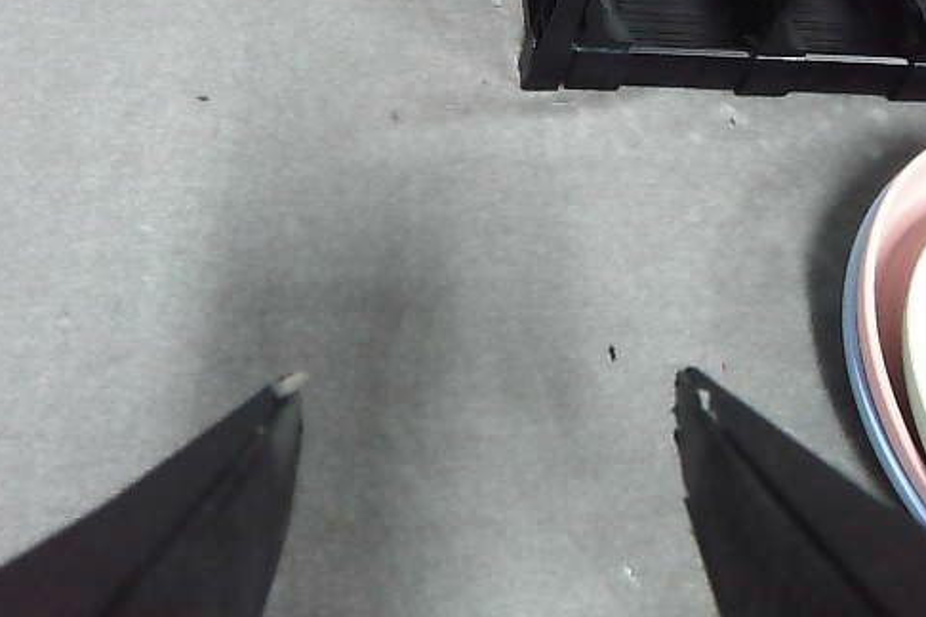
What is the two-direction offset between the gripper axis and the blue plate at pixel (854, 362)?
13.0 centimetres to the right, 9.7 centimetres down

